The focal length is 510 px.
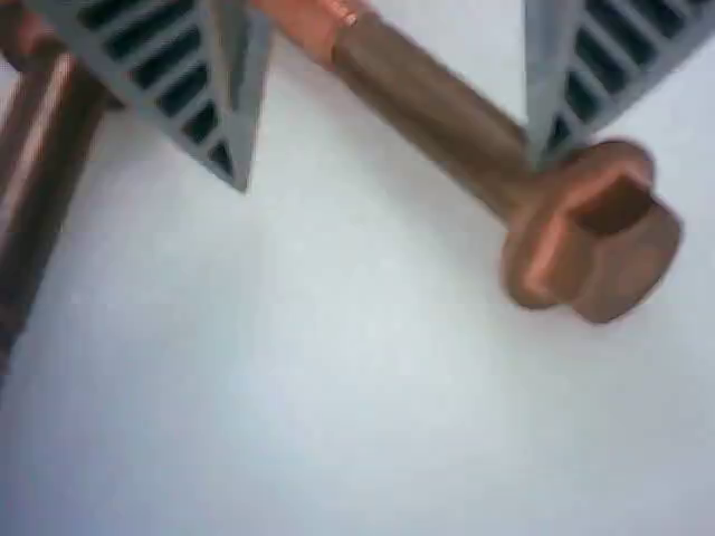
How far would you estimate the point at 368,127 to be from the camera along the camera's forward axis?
119 millimetres

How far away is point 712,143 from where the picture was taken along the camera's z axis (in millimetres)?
112

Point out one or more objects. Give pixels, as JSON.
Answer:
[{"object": "copper bolt", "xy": [581, 241]}]

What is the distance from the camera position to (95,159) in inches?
5.18
